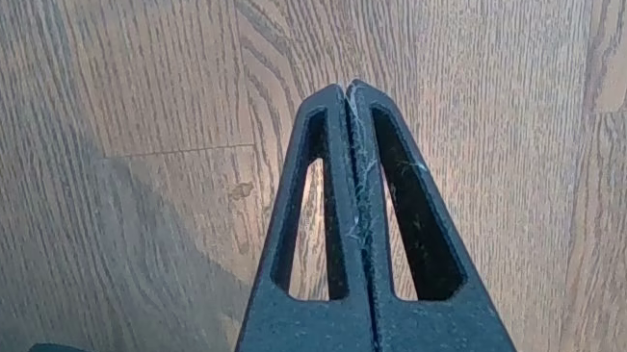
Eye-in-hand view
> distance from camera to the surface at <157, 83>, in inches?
Estimated at 17.6 in.
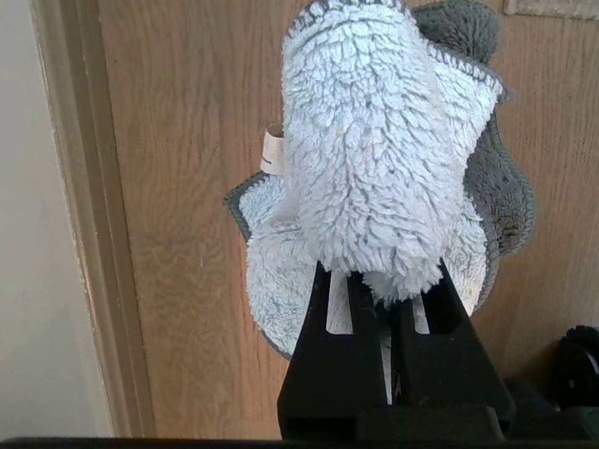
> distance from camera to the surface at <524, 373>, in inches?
Estimated at 21.2 in.
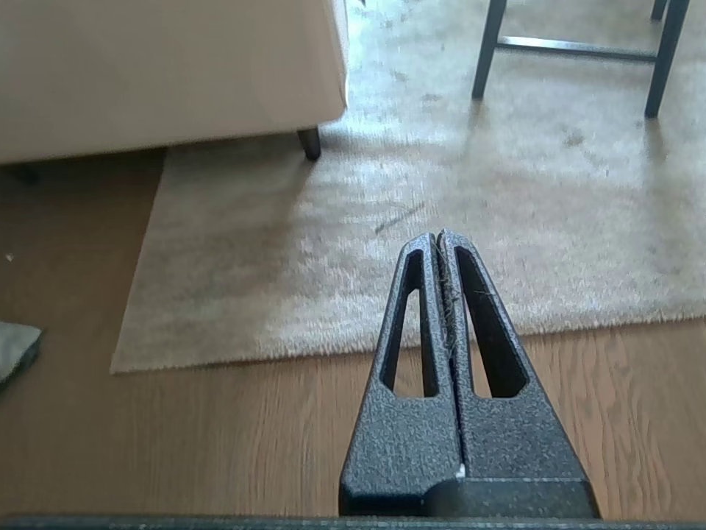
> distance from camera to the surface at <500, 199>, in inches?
Estimated at 34.7 in.
